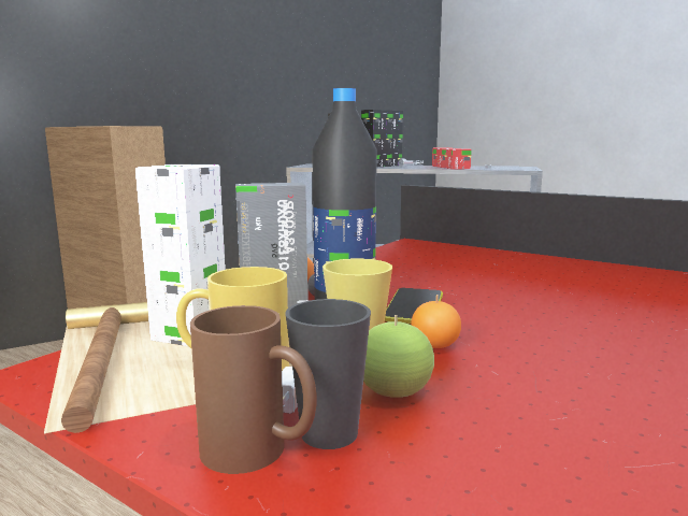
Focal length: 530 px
Prompt: what is distance between the box near <274, 231> and the phone near <409, 303>
Answer in mm. Reply in plain English.
Response: It's about 227mm.

Prompt: I want to know how far the hammer near <96, 357> is from the camera. Answer in mm. Reply in plain English.
Response: Around 558mm.

Prompt: Depth reading at the phone near <409, 303>? Answer in mm. Reply in plain English.
Response: About 789mm from the camera.

Prompt: Give the depth of the box near <274, 231> relative to the camera. Answer in mm. Reply in plain English.
Response: It's 719mm away.

Prompt: Let me know the depth of the spot at pixel <297, 174>. Answer in mm. Reply in plain English.
Response: 1996mm or so.

Prompt: Tell me how far into the scene the spot at pixel <627, 281> sits, measured from the camera. Answer in mm. Reply in plain English.
Response: The depth is 936mm.

Prompt: Tell which is farther away: the spot at pixel <168, 197> or the spot at pixel <374, 224>. Reply in plain English.
Response: Farther: the spot at pixel <374, 224>

Prompt: distance from camera to the spot at pixel <307, 373>? Answer in mm. Reply in plain English.
Response: Its depth is about 390mm.

